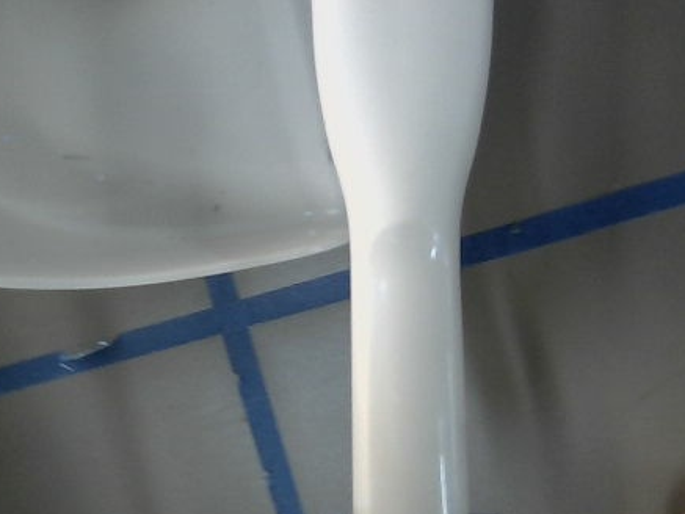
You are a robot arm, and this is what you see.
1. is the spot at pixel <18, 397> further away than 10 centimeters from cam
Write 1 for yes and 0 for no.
1
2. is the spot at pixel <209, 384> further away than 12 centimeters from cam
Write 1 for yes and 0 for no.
1
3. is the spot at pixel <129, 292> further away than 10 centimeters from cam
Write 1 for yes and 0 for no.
1
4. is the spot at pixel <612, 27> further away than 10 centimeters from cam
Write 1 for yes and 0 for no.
1
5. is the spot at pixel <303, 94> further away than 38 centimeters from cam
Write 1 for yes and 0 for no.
0
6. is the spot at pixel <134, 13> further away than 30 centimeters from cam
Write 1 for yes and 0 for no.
0
